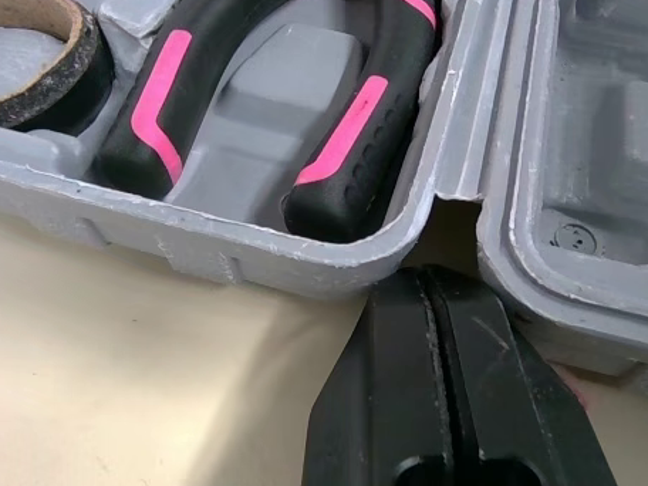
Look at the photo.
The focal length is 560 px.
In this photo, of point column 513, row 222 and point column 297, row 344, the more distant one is point column 297, row 344.
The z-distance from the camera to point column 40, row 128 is 9.5 cm.
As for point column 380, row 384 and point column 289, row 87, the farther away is point column 289, row 87.
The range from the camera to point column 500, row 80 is 9.0 cm.
